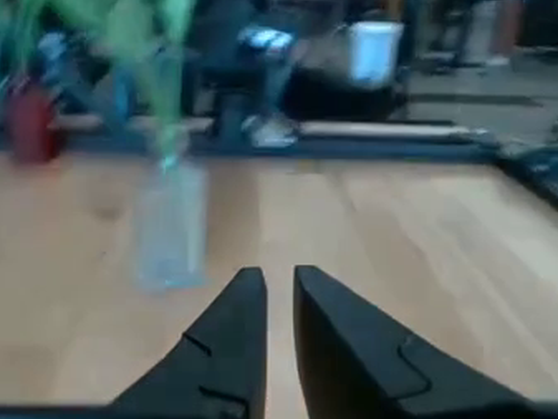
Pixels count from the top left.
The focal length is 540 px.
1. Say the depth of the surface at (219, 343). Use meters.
0.072 meters
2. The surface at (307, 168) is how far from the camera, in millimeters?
729 millimeters
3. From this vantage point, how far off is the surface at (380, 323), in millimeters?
81 millimeters
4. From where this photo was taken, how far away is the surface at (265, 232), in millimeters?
536 millimeters
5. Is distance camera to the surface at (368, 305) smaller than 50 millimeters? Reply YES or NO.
NO
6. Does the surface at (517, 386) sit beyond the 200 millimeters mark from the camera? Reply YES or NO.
YES
